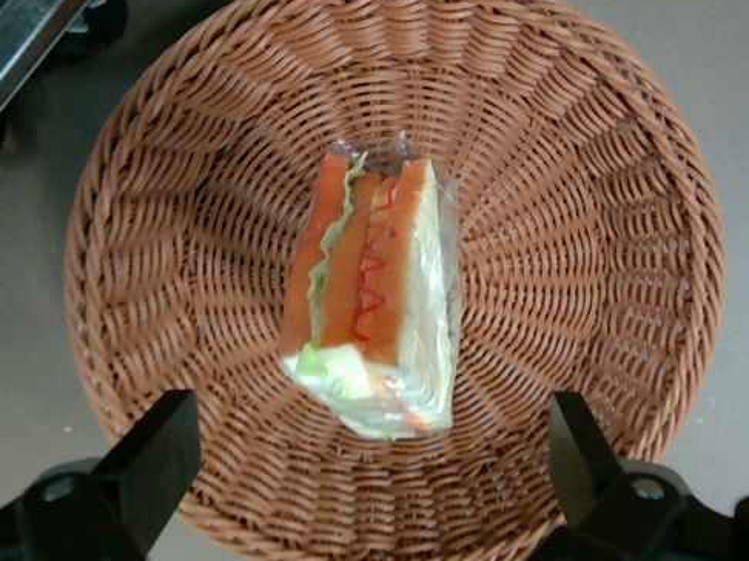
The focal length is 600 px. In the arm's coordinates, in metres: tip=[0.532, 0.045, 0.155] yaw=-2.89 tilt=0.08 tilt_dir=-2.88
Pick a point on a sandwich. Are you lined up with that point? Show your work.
Sandwich: at (375, 298)
Spot straight below the gripper: (378, 371)
Error right in the picture ≈ -0.001 m
Error up in the picture ≈ 0.018 m
Picture right, in the arm's axes = (cos(yaw), sin(yaw)) = (cos(-2.89), sin(-2.89)) = (-0.969, -0.249)
Picture up, in the arm's axes = (-sin(yaw), cos(yaw)) = (0.249, -0.969)
Move = error right · picture right + error up · picture up = -0.001 · (-0.969, -0.249) + 0.018 · (0.249, -0.969) = (0.005, -0.017) m
New position = tip + move = (0.532, 0.045) + (0.005, -0.017) = (0.537, 0.028) m
Length of the move = √(0.005² + (-0.017)²) = 0.018 m
Lined up (within 0.02 m)? 0.018 < 0.02, so yes
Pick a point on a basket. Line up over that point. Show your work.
Basket: at (574, 142)
Spot straight below the gripper: (378, 371)
Error right in the picture ≈ 0.101 m
Error up in the picture ≈ 0.063 m
Picture right, in the arm's axes = (cos(yaw), sin(yaw)) = (cos(-2.89), sin(-2.89)) = (-0.969, -0.249)
Picture up, in the arm's axes = (-sin(yaw), cos(yaw)) = (0.249, -0.969)
Move = error right · picture right + error up · picture up = 0.101 · (-0.969, -0.249) + 0.063 · (0.249, -0.969) = (-0.082, -0.086) m
New position = tip + move = (0.532, 0.045) + (-0.082, -0.086) = (0.450, -0.041) m
Length of the move = √((-0.082)² + (-0.086)²) = 0.119 m
Already lined up (within 0.02 m)? 0.119 ≥ 0.02, so no
